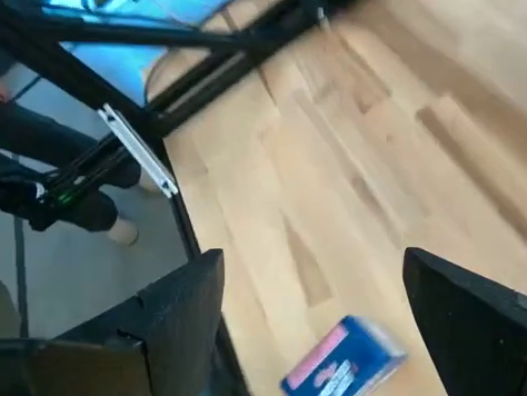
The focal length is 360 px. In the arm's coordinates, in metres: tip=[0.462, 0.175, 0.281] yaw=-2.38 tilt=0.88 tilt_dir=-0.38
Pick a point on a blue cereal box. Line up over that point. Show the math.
Blue cereal box: pixel (357, 355)
Where the gripper would land: (428, 328)
Gap right in the picture: about -0.035 m
Gap up in the picture: about -0.025 m
Picture right, in the arm's axes = (cos(yaw), sin(yaw)) = (cos(-2.38), sin(-2.38)) = (-0.724, -0.690)
Picture up, in the arm's axes = (-sin(yaw), cos(yaw)) = (0.690, -0.724)
Move = gap right * picture right + gap up * picture up = -0.035 * (-0.724, -0.690) + (-0.025) * (0.690, -0.724) = (0.008, 0.042) m
Goal = tip + move = (0.462, 0.175) + (0.008, 0.042) = (0.470, 0.217) m
Length of the move = sqrt(0.008^2 + 0.042^2) = 0.043 m
Lined up to begin with (within 0.02 m)? 0.043 >= 0.02, so no
